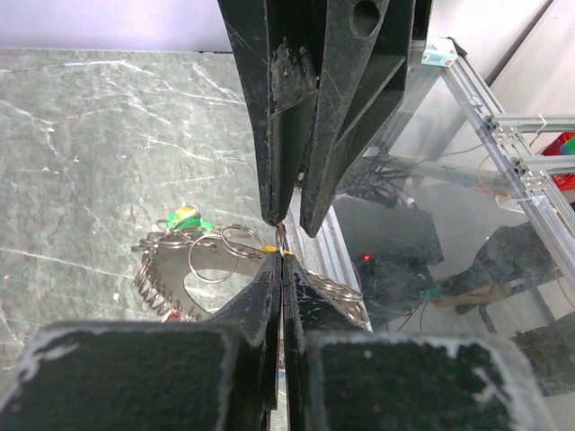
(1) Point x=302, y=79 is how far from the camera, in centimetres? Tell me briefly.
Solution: The camera sees point x=302, y=79 at a depth of 14 cm.
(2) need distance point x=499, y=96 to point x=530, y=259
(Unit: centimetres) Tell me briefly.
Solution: Point x=499, y=96 and point x=530, y=259 sit about 94 cm from each other.
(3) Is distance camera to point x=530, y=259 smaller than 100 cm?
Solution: yep
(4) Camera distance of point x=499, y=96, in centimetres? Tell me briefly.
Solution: Relative to the camera, point x=499, y=96 sits at a depth of 130 cm.
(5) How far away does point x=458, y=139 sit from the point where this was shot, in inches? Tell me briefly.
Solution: The depth of point x=458, y=139 is 33 in.
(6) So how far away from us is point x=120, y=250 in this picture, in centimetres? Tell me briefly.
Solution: The distance from the camera to point x=120, y=250 is 47 cm.
